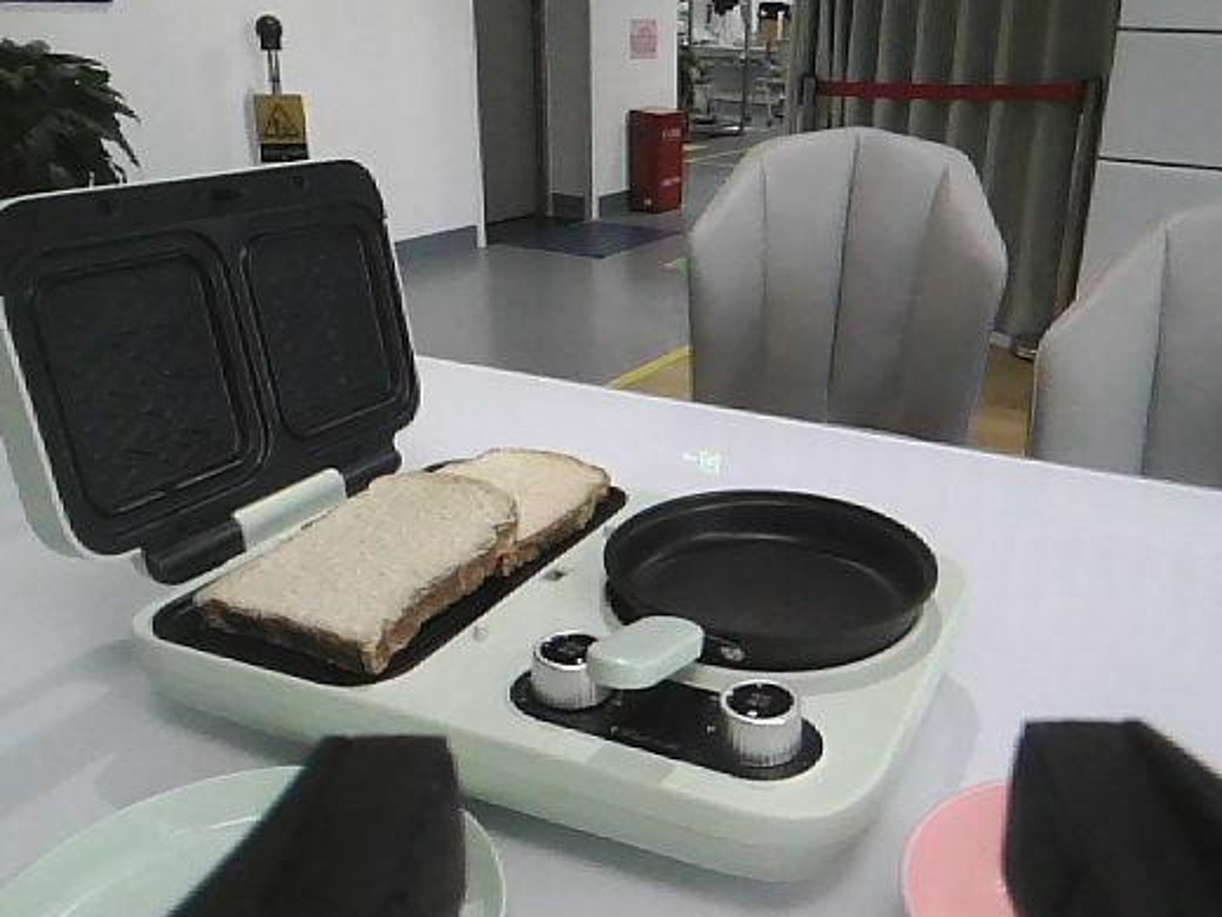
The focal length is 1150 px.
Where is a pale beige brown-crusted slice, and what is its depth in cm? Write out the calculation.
Location: (346, 591)
Endpoints: (274, 641), (507, 495)
Size in the image = √((507 − 274)² + (641 − 495)²) = 275 px
Real size ≈ 13.2 cm
Depth = focal length × real size ÷ size in the image = 1150 × 13.2 ÷ 275 = 55.2 cm
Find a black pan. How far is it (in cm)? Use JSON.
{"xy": [795, 581], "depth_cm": 58.8}
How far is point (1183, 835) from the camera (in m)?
0.09
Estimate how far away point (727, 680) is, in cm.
49.0
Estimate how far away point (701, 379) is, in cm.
182.2
